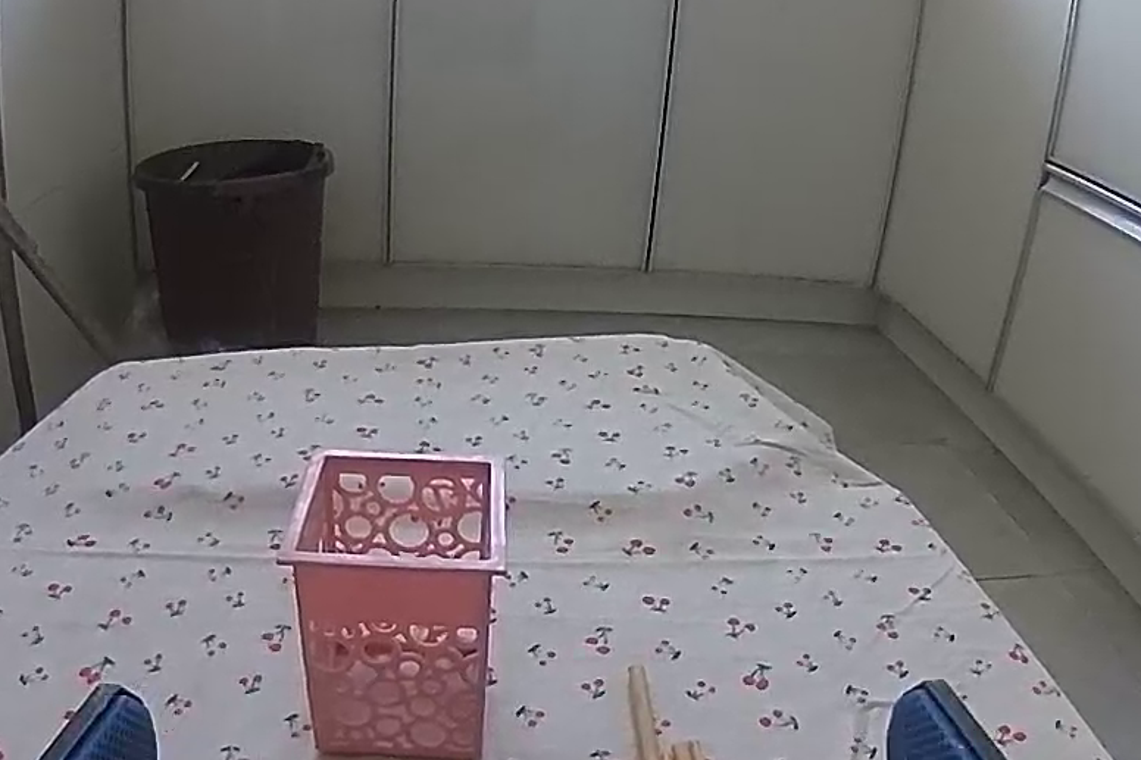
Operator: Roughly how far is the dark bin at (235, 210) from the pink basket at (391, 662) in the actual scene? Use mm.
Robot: About 826 mm, straight-line.
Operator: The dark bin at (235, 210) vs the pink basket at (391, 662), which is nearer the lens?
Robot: the pink basket
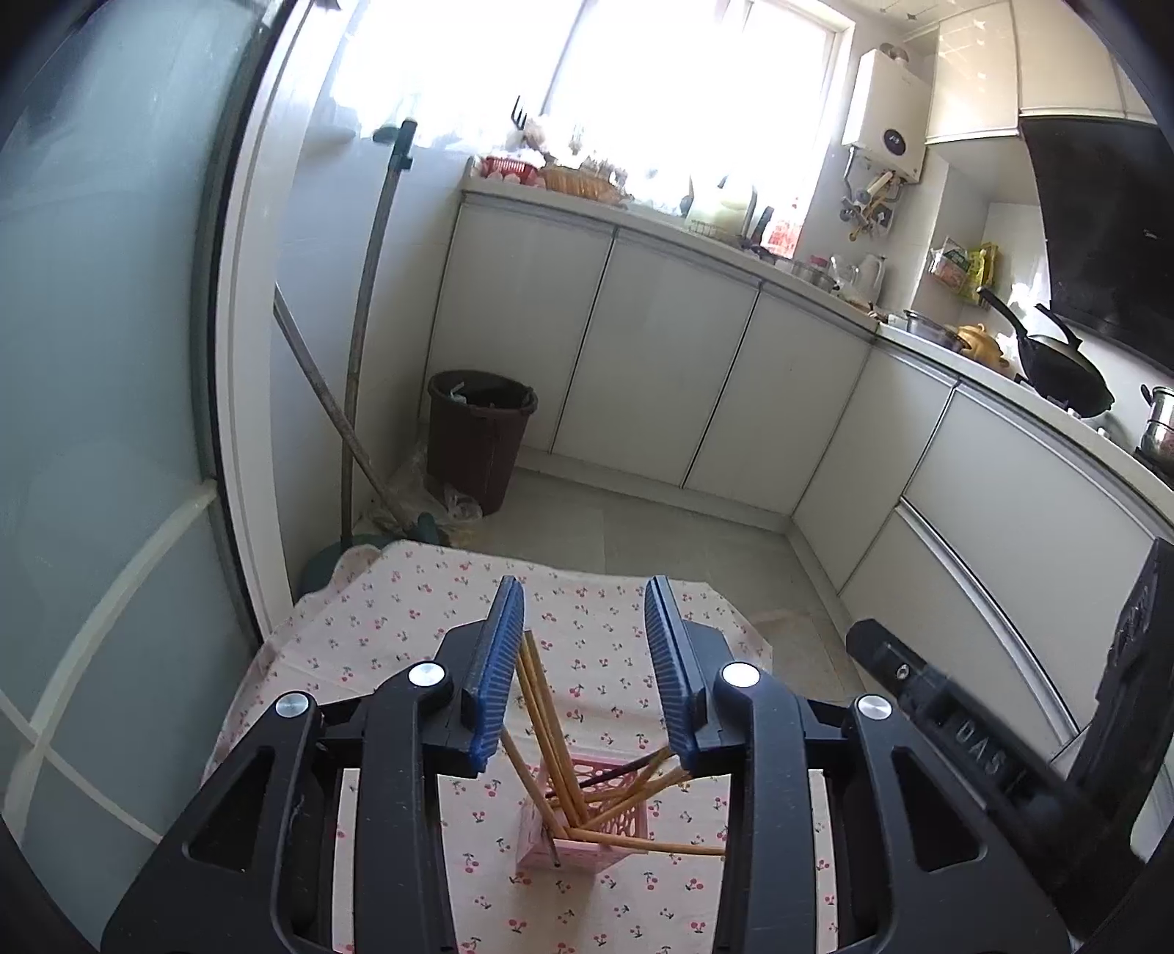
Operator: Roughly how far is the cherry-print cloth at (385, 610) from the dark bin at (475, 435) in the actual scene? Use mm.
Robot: About 550 mm, straight-line.
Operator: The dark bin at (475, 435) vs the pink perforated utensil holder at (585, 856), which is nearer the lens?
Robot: the pink perforated utensil holder
